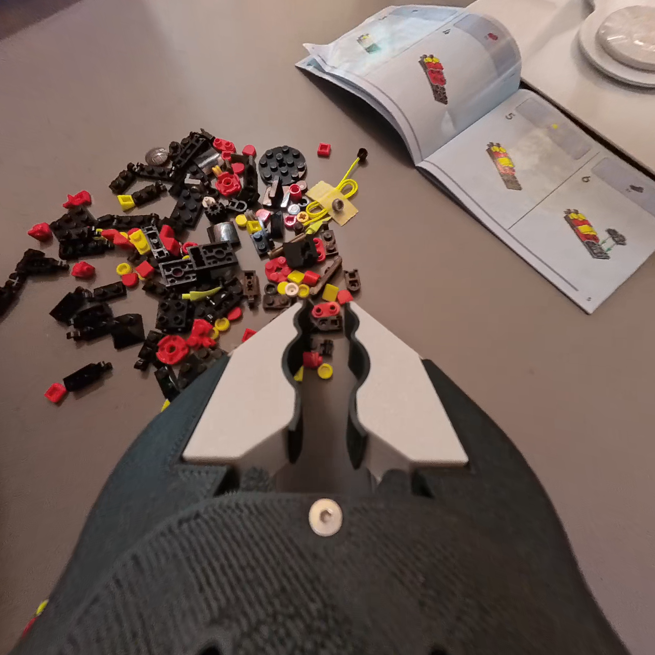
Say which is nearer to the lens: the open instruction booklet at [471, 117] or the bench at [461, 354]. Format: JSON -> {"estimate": "bench"}
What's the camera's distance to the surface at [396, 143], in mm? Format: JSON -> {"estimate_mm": 189}
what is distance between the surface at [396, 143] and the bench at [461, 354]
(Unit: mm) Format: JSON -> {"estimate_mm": 149}
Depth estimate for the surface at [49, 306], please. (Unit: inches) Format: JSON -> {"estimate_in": 6.4}
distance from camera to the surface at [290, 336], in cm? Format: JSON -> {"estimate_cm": 10.4}
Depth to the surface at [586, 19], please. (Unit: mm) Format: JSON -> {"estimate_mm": 204}
